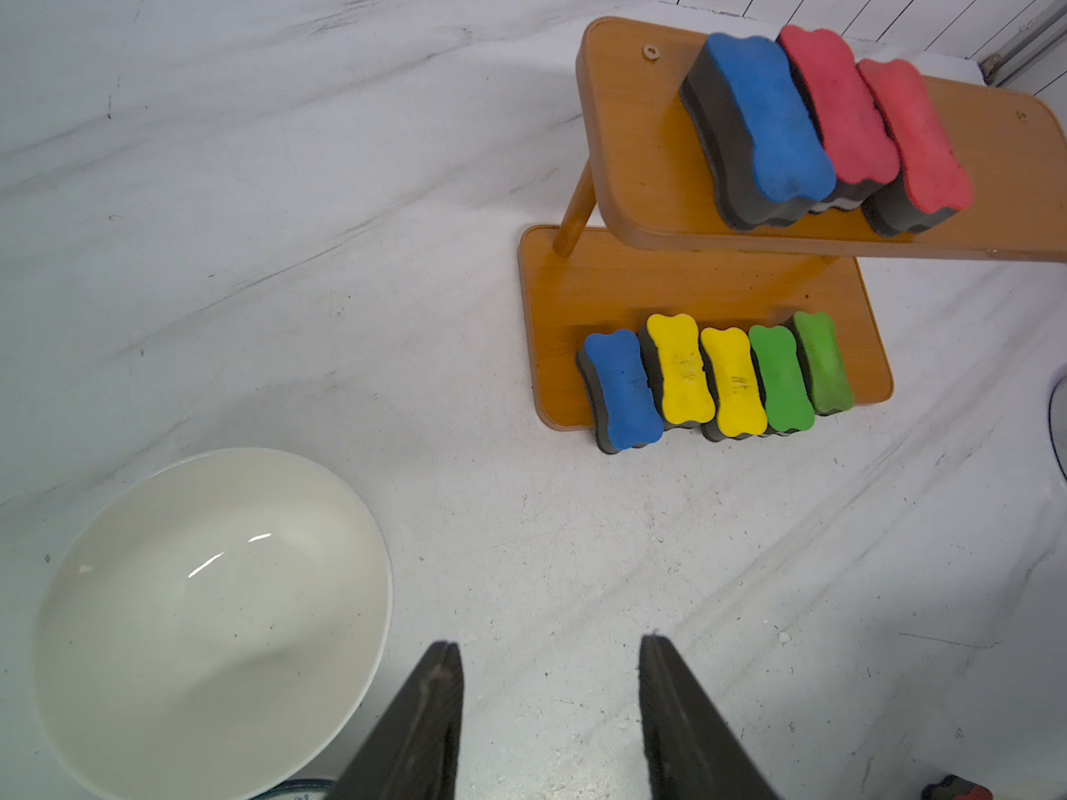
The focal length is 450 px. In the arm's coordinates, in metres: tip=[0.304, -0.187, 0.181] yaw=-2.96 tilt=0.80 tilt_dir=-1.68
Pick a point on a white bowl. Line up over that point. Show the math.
White bowl: pixel (207, 610)
Spot straight below the gripper: (454, 589)
Error right in the image ≈ -0.119 m
Error up in the image ≈ -0.006 m
Image right, in the arm's axes = (cos(yaw), sin(yaw)) = (cos(-2.96), sin(-2.96)) = (-0.984, -0.181)
Image up, in the arm's axes = (-sin(yaw), cos(yaw)) = (0.181, -0.984)
Move = error right × image right + error up × image up = -0.119 × (-0.984, -0.181) + (-0.006) × (0.181, -0.984) = (0.116, 0.027) m
New position = tip + move = (0.304, -0.187) + (0.116, 0.027) = (0.420, -0.160) m
Distance to move = √(0.116² + 0.027²) = 0.119 m
Lined up before the move (within 0.02 m)? 0.119 ≥ 0.02, so no
